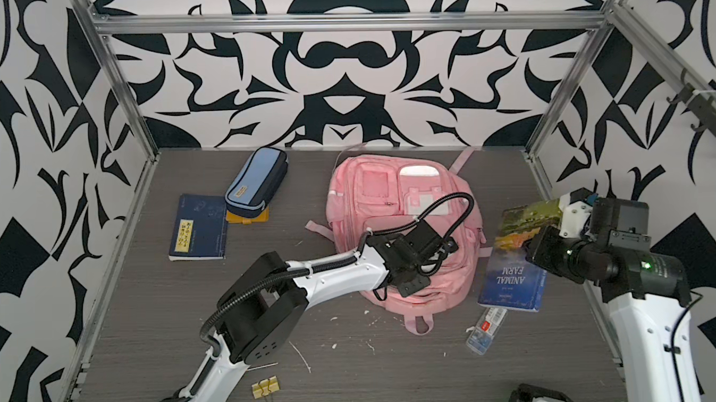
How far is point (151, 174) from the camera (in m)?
1.223
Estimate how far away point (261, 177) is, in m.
1.106
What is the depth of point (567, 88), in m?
1.100
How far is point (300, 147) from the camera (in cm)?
129.6
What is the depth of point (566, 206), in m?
0.675
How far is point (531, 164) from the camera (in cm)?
126.6
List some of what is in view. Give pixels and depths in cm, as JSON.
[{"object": "small yellow wooden block", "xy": [261, 388], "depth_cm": 78.8}]
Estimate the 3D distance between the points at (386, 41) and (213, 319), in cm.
82.3
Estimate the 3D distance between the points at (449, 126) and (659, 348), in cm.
88.8
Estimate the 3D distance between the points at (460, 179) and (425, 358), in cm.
49.5
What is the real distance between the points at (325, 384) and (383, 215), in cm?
41.6
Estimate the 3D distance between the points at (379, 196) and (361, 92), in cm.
31.3
